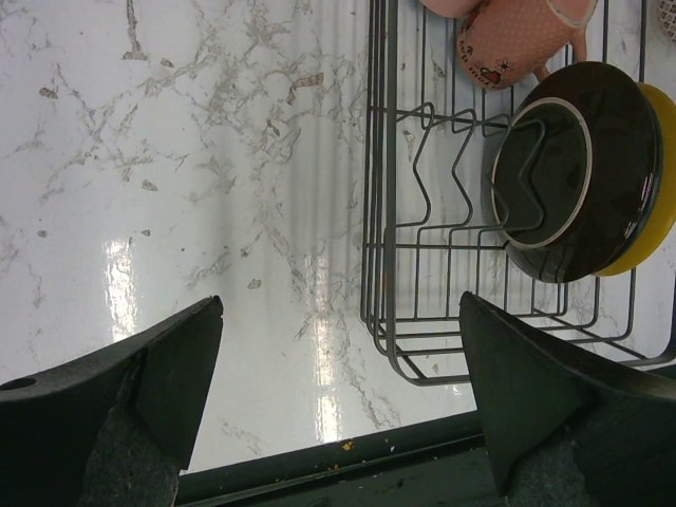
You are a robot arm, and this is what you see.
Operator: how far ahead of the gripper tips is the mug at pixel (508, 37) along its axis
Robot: Approx. 9.3 inches
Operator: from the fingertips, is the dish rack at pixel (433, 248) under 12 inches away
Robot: Yep
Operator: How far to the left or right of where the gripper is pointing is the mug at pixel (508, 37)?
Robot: 4.9 inches to the right
